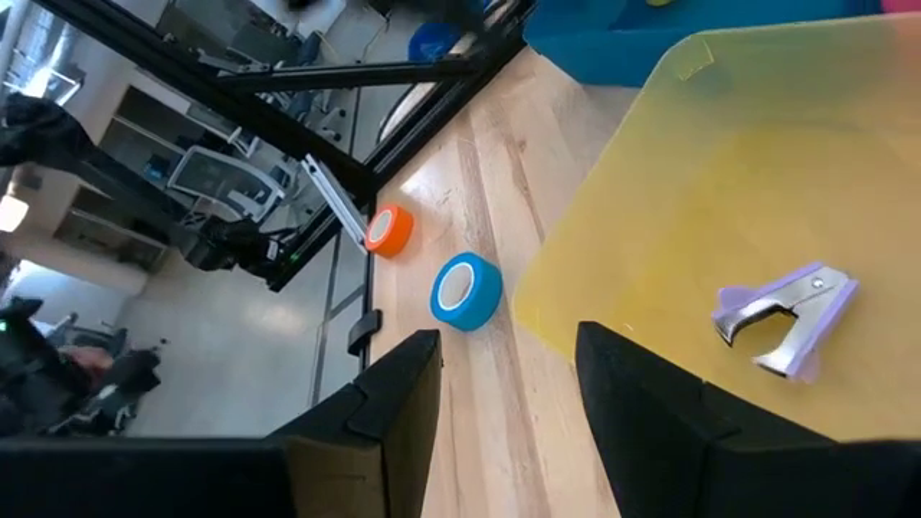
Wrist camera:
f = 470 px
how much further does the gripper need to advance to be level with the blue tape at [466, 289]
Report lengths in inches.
Approximately 9.6 in.
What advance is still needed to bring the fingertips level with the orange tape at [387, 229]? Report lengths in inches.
Approximately 16.3 in.
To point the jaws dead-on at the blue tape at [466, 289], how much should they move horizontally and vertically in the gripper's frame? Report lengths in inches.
0.3 in left; 3.8 in down.
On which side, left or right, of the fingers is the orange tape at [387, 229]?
Left.
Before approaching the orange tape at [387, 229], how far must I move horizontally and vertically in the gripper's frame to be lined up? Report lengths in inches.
3.8 in left; 3.8 in down.
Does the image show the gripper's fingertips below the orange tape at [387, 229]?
Yes.
